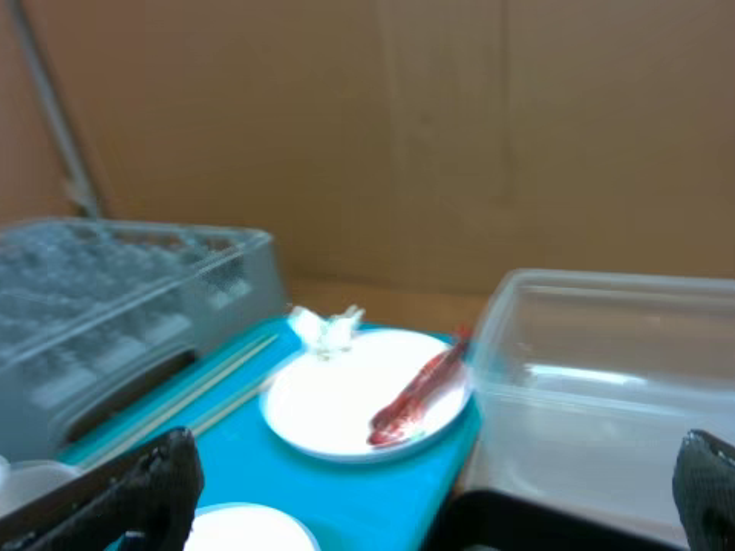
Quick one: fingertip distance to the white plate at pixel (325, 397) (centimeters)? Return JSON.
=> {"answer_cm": 39.5}
